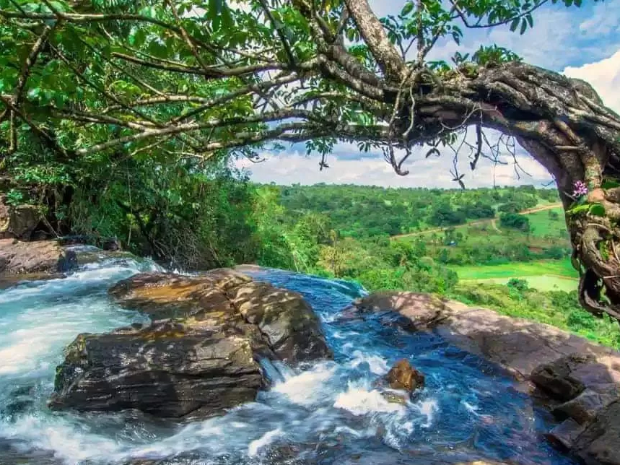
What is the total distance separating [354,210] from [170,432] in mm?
55199

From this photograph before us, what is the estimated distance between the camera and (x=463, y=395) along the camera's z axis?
5.57 metres

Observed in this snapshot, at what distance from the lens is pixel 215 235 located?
14.2 m

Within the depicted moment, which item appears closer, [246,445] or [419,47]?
[419,47]

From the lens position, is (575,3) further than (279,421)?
No

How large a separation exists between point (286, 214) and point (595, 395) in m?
20.2

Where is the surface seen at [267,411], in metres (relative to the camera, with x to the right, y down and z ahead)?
(-0.46, 1.95, 4.68)

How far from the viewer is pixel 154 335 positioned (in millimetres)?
4933

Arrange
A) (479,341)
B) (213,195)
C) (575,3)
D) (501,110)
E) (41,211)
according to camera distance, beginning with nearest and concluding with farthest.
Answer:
(501,110) < (575,3) < (479,341) < (41,211) < (213,195)

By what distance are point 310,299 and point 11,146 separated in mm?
8493

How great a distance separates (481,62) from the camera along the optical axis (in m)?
3.00

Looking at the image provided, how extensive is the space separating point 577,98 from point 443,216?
49.9 meters

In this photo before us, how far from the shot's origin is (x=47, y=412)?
4111mm

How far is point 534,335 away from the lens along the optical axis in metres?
6.85

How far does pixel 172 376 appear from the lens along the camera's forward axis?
4.44m

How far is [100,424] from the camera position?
13.1 ft

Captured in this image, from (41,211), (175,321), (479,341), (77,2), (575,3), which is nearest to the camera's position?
(77,2)

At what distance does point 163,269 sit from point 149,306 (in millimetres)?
4810

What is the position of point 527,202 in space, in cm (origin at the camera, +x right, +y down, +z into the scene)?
(2312, -318, 4450)

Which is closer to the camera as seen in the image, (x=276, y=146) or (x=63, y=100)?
(x=63, y=100)

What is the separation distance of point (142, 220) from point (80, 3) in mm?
11216

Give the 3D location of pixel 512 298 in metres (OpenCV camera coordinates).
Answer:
(11.24, 3.66, 23.18)

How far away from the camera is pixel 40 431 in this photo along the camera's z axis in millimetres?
3853
